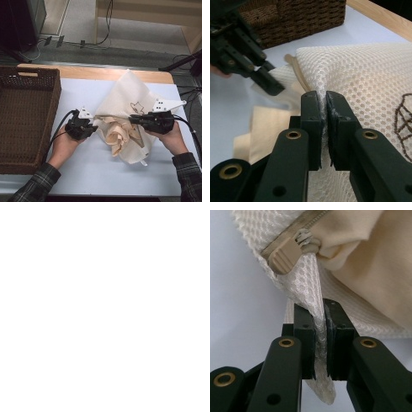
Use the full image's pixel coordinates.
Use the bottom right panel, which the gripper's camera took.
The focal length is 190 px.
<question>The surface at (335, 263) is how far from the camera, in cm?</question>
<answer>around 10.2 centimeters</answer>
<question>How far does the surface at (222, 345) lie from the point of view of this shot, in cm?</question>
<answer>around 13.4 centimeters</answer>
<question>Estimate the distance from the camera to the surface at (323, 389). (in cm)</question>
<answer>around 9.1 centimeters</answer>
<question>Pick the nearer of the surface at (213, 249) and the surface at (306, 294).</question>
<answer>the surface at (306, 294)</answer>
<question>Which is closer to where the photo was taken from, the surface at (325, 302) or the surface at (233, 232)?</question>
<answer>the surface at (325, 302)</answer>
